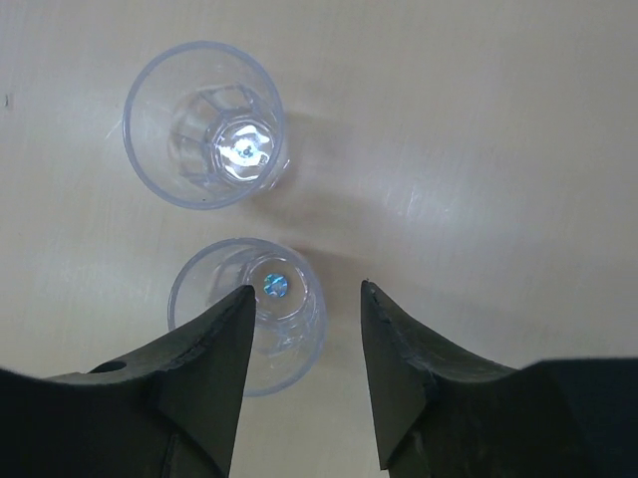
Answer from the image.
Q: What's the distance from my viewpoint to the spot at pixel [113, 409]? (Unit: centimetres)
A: 4.9 centimetres
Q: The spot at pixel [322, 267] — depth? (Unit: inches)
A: 8.7 inches
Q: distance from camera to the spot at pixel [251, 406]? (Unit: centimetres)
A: 23.1 centimetres
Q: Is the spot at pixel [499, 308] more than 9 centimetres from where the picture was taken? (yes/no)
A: yes
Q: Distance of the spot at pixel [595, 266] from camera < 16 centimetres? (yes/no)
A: no
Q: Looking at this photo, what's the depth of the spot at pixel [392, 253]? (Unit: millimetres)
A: 217 millimetres
